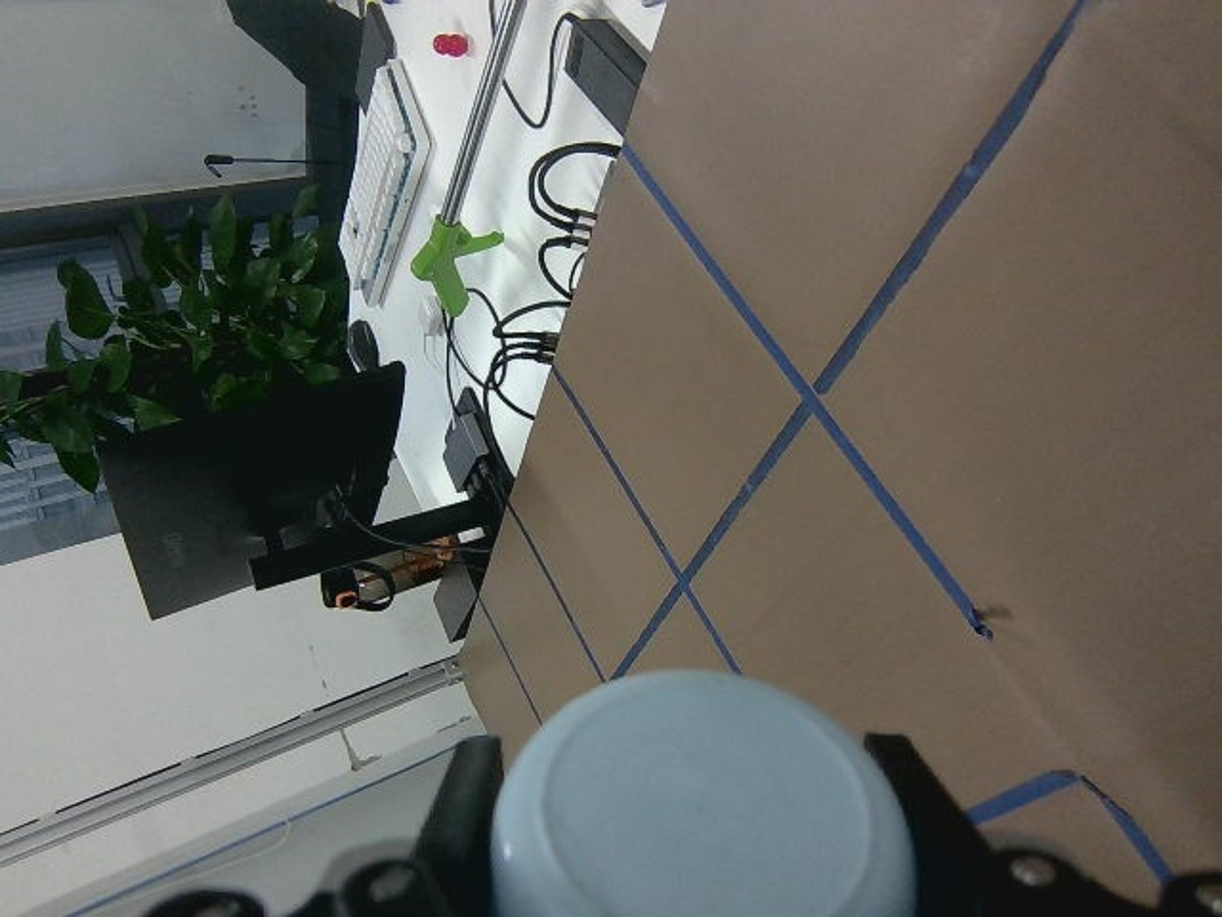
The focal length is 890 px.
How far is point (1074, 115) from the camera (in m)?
0.358
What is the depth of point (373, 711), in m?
1.265
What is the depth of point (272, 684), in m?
2.260
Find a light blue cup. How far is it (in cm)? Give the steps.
Position in the image: (680, 793)
Endpoints: (501, 793), (892, 793)
Apparent size = 892 - 501 = 391 px
Real size ~ 5.5 cm
Depth = focal length * real size / apparent size = 890 * 5.5 / 391 = 12.5 cm
